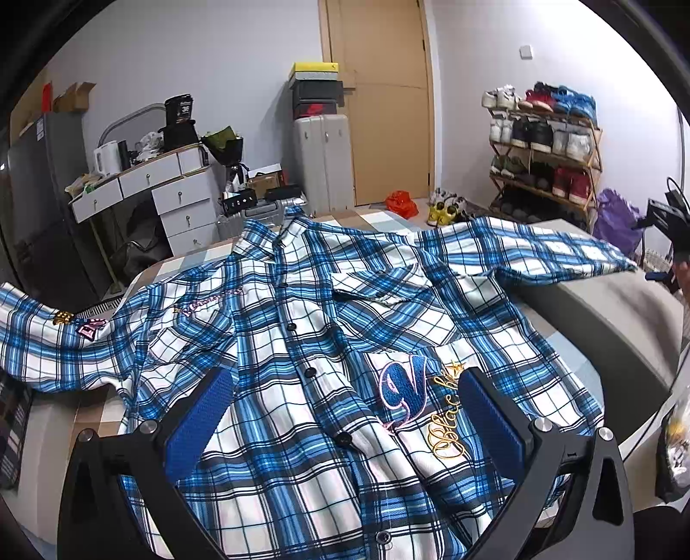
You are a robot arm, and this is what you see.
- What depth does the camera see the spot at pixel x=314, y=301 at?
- 335 mm
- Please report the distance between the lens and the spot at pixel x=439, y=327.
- 290 mm
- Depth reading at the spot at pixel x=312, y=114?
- 1218 mm
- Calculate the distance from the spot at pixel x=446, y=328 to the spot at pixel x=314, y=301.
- 165 mm
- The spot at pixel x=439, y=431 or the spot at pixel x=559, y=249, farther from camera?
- The spot at pixel x=559, y=249
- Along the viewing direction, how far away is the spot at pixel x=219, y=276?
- 408 mm
